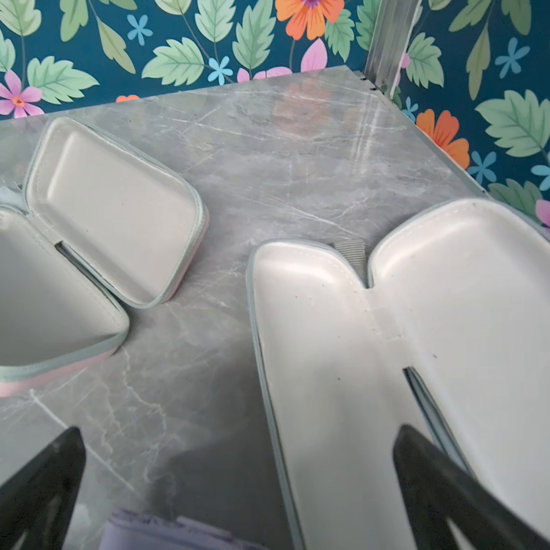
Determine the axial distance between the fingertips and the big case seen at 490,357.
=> 5.4 cm
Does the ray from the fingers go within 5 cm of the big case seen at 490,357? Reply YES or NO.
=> NO
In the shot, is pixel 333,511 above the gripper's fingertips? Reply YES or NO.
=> NO
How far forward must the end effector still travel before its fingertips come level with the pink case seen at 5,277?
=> 10.4 cm
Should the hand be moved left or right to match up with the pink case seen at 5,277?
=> left
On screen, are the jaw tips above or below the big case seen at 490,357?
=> below
